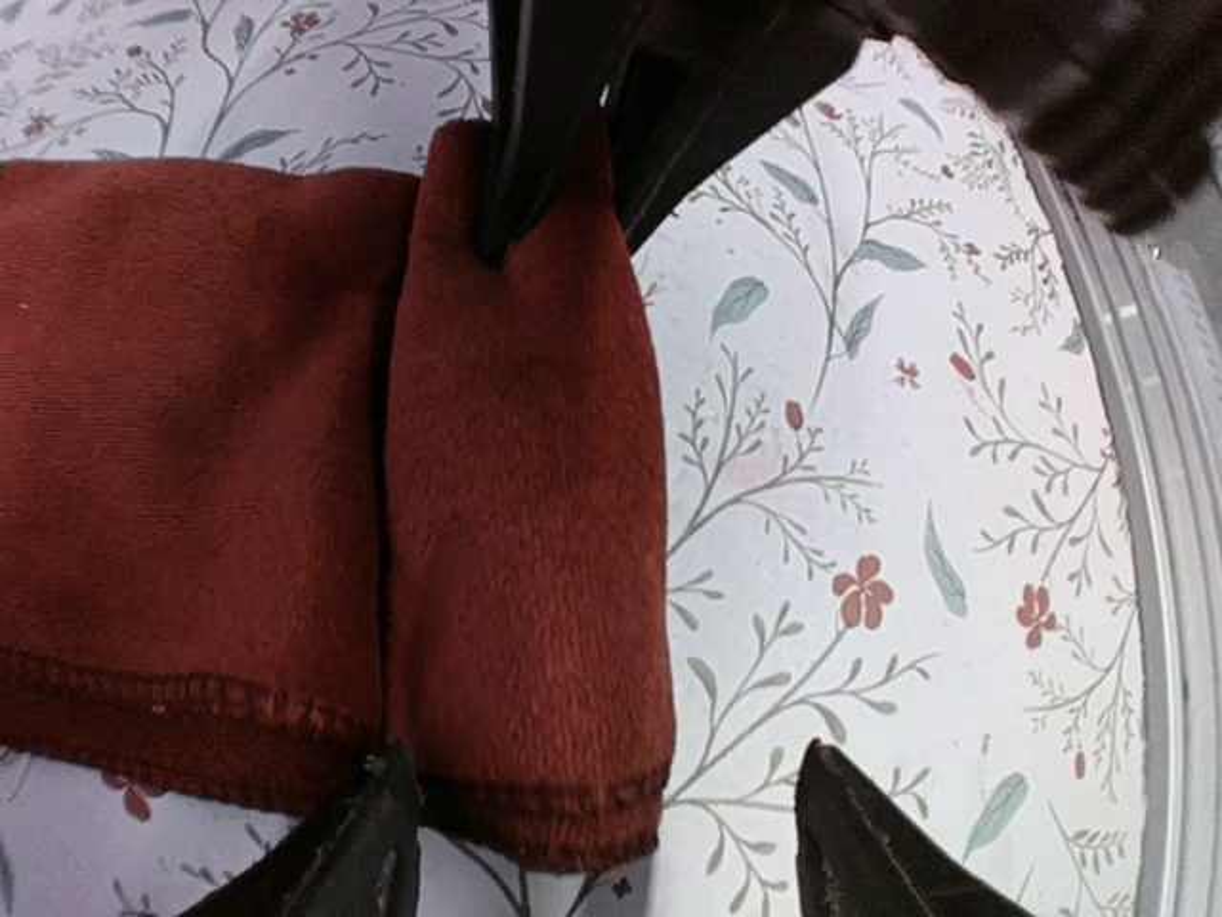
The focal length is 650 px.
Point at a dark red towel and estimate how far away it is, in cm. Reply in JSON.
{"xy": [531, 707], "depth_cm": 8.2}
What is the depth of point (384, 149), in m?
0.169
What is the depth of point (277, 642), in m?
0.094
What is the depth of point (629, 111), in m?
0.112
